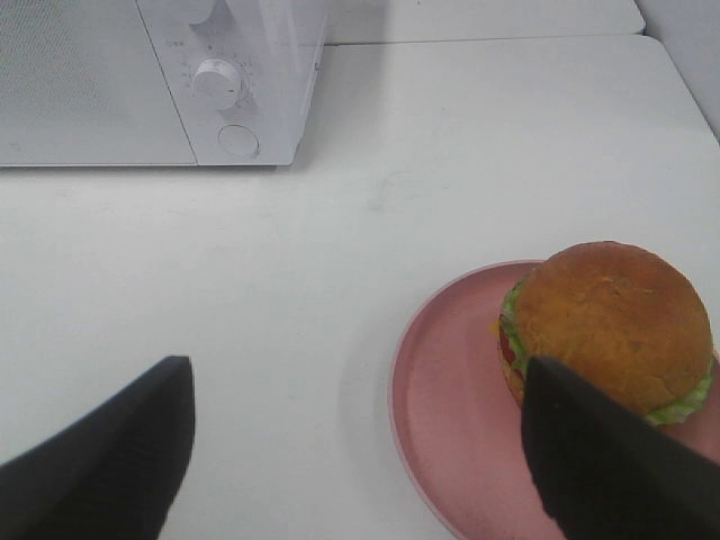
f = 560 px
The direct distance between the burger at 608,325 and the pink plate at 450,395 works out to 12.2 centimeters.
Between the spot at 712,504 and the spot at 234,502, the one that lies farther from the camera is the spot at 234,502.
The difference in camera distance, the spot at 678,65 minus the spot at 610,151, is 8.6 centimeters.
In camera coordinates, the pink plate at 450,395 has a depth of 37.3 centimeters.
The difference in camera distance, the spot at 88,351 minus the spot at 528,334, is 11.1 centimeters.
In the real scene, the spot at 712,504 and the spot at 678,65 are separated by 67.2 centimeters, point to point.
